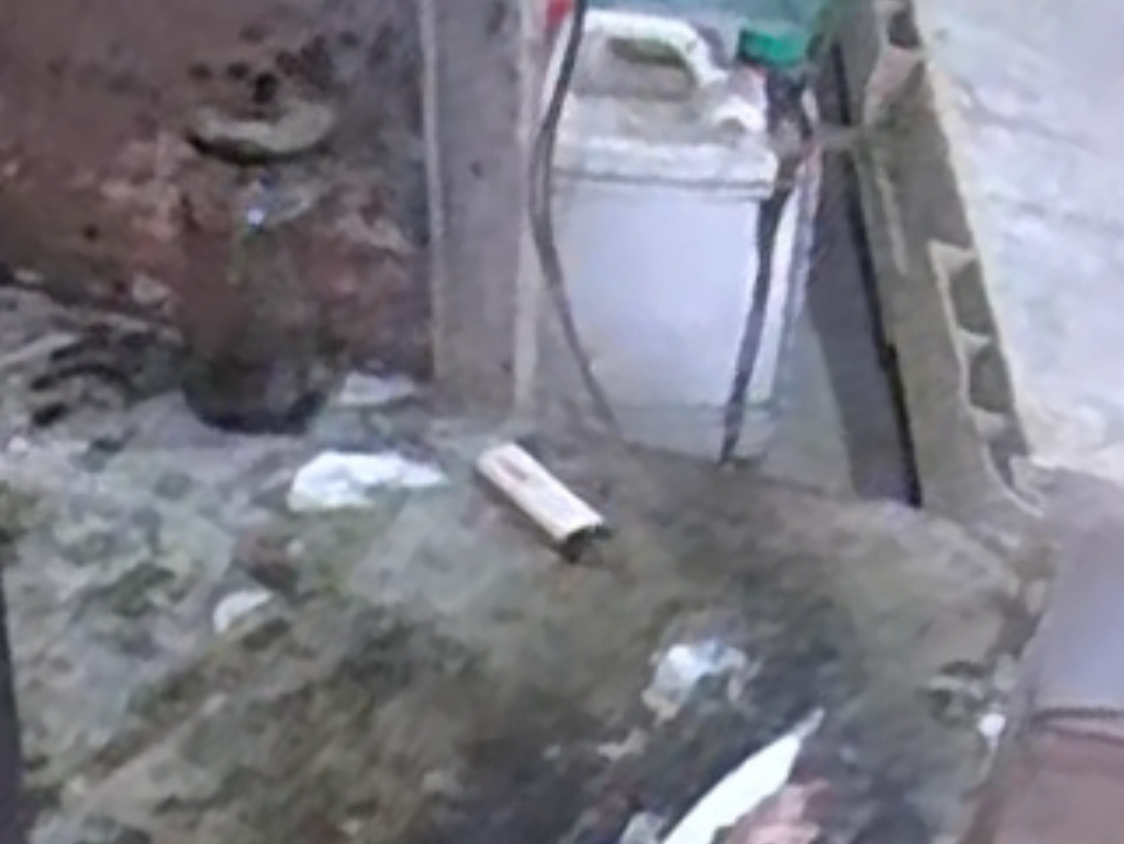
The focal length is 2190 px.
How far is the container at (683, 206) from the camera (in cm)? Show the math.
Opposite edges: (706, 15), (675, 450)
Physical size ≈ 25.4 cm
Apparent size = √((706 − 675)² + (450 − 15)²) = 436 px
Distance = focal length × physical size ÷ apparent size = 2190 × 25.4 ÷ 436 = 127.6 cm
